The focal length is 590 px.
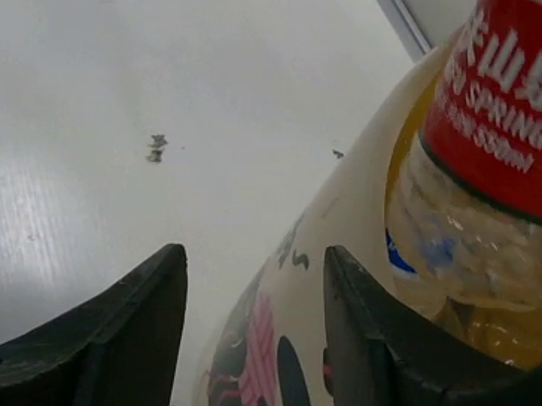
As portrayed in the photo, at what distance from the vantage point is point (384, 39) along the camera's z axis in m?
0.653

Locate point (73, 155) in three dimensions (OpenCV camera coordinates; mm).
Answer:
(-156, -38, 461)

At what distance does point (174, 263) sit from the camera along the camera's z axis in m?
0.138

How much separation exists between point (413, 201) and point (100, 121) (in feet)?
1.173

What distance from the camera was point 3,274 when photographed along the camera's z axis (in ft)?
1.309

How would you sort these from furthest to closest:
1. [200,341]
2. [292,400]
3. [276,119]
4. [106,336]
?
[276,119], [200,341], [292,400], [106,336]

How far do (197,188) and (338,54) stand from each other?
23.9 cm

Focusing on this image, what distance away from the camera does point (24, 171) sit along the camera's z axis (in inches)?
17.38

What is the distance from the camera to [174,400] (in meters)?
0.391

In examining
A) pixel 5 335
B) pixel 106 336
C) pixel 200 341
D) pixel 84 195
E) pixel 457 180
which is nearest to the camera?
pixel 106 336

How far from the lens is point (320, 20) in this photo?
0.636m

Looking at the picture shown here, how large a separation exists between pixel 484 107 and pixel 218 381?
0.238m

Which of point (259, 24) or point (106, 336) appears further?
point (259, 24)

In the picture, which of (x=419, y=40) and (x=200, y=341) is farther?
(x=419, y=40)

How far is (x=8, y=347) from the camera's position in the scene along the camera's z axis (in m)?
0.085

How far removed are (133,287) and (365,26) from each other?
0.600 meters

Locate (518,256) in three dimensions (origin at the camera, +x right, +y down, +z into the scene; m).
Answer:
(0.075, 0.016, 0.177)

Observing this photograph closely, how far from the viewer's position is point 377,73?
619mm

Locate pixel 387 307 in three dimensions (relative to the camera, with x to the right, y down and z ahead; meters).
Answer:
(0.020, 0.018, 0.101)

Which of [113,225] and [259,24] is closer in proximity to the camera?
[113,225]

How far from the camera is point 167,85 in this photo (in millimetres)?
525

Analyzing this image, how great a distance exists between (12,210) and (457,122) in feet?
1.159

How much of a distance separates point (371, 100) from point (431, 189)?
43.0 cm
